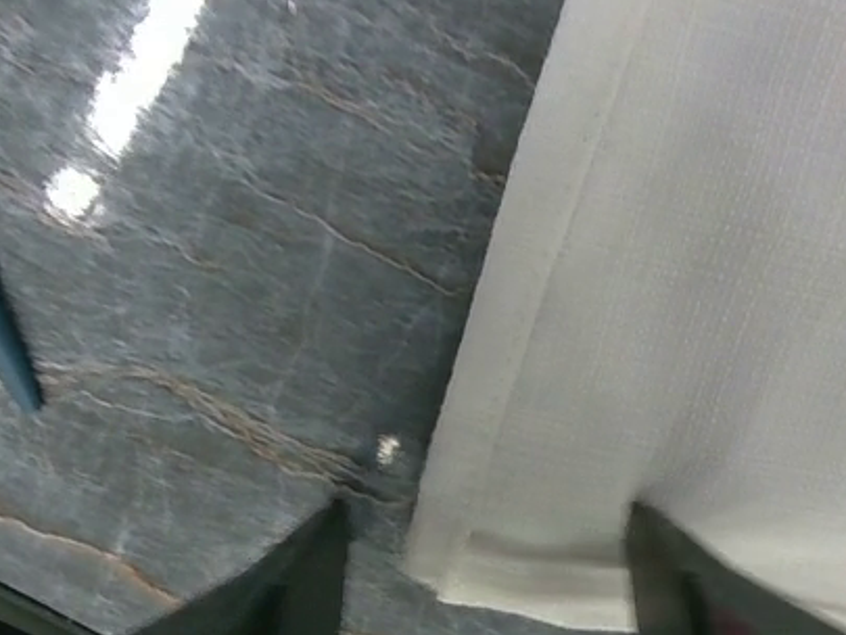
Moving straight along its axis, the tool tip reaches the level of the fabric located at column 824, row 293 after 2.0 cm.
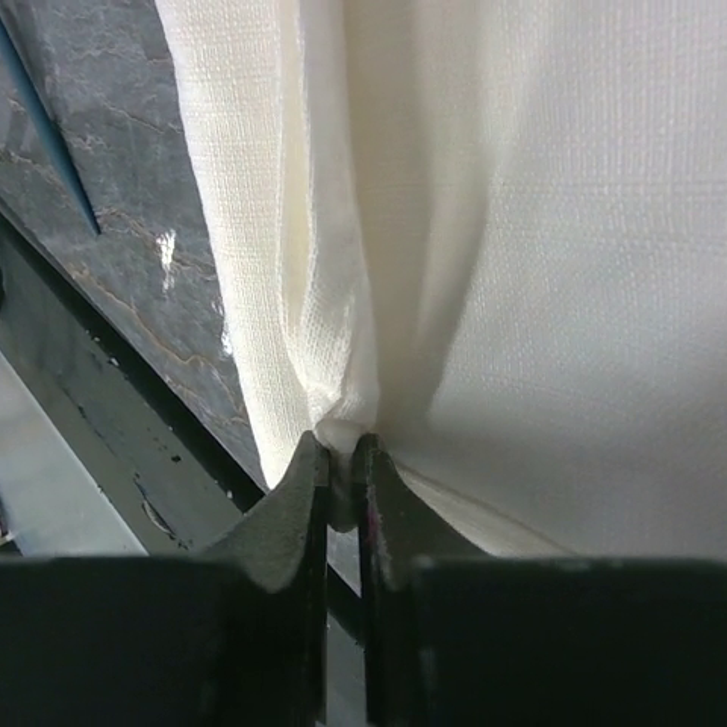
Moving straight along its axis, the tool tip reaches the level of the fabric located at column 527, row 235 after 0.5 cm.
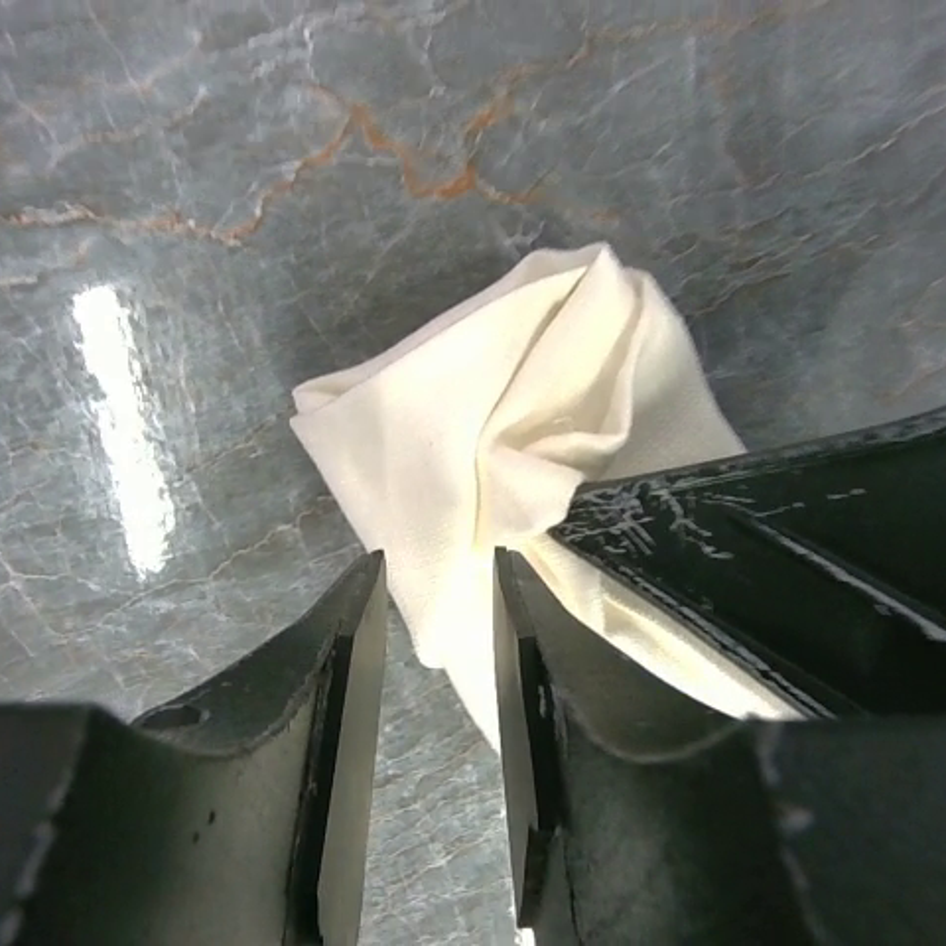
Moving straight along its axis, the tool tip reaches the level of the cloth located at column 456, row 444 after 2.8 cm.
